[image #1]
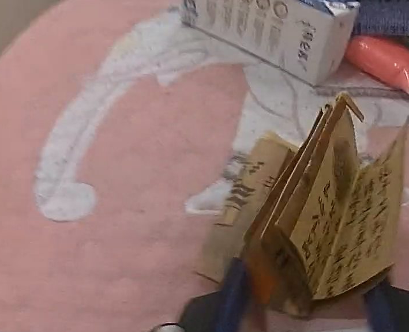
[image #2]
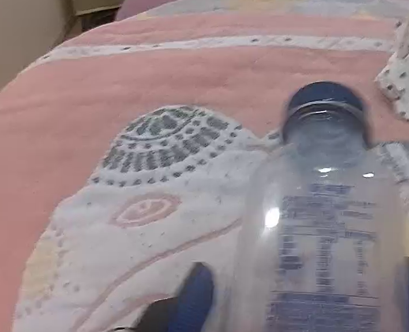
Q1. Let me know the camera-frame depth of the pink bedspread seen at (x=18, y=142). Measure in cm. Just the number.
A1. 19.8

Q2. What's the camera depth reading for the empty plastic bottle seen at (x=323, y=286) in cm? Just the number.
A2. 9.0

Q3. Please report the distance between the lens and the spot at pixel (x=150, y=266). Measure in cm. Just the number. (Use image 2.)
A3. 14.4

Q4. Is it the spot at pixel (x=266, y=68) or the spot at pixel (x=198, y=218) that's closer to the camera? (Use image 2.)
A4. spot at pixel (x=198, y=218)

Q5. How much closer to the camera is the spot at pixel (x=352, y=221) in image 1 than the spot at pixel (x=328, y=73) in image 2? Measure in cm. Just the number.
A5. 7.7

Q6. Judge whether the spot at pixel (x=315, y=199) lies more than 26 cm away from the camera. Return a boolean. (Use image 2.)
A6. False

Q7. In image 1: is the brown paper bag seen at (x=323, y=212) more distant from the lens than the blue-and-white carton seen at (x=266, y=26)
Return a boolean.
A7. False

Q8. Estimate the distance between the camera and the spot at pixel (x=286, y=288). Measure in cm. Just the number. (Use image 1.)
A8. 12.1

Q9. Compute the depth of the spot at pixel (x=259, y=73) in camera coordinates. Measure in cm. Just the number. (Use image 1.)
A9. 24.2

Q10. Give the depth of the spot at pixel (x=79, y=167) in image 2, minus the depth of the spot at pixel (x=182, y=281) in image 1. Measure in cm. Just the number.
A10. 4.0

